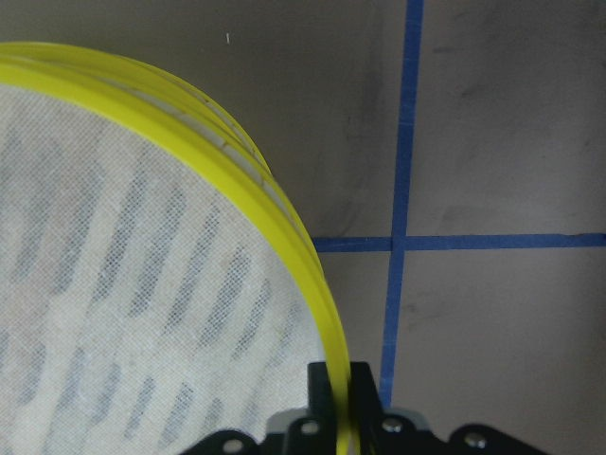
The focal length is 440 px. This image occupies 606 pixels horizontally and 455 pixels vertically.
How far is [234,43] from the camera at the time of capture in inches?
9.70

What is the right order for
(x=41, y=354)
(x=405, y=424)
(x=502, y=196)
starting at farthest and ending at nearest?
(x=502, y=196) → (x=41, y=354) → (x=405, y=424)

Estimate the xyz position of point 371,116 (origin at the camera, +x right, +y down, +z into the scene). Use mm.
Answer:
(38, -66, 267)

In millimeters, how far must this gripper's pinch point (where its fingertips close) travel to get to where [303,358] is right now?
21

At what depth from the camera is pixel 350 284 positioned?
0.295 m

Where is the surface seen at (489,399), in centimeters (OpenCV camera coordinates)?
(13.8, 13.4, 33.5)

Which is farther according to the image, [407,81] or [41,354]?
[407,81]

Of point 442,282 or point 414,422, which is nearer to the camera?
point 414,422

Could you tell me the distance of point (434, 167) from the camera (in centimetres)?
28.0

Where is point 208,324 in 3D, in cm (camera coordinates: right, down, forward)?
(-4.1, 4.1, 17.8)

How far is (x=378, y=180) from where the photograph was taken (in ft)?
0.912

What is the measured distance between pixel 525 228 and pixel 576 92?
0.093m

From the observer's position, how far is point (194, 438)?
0.190 m

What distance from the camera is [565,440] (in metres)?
0.355

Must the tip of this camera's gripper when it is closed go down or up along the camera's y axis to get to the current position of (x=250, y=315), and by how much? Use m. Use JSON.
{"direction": "up", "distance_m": 0.024}

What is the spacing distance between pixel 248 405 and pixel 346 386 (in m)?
0.062

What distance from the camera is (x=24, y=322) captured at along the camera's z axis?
0.173 metres

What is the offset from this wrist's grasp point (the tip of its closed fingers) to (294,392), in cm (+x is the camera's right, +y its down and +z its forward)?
(-1.7, 0.9, 2.0)

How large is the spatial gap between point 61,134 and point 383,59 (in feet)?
0.598

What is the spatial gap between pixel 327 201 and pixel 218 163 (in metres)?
0.157

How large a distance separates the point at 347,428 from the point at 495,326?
0.214 meters

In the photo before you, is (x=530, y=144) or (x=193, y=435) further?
(x=530, y=144)

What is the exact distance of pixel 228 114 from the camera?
9.96 inches

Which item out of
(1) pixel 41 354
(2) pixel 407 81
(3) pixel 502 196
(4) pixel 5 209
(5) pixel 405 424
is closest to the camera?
(5) pixel 405 424

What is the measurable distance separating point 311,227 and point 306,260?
14.3 centimetres

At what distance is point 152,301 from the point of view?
0.175 meters

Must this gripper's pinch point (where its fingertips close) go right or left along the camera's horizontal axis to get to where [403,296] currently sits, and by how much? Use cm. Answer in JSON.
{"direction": "right", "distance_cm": 5.5}
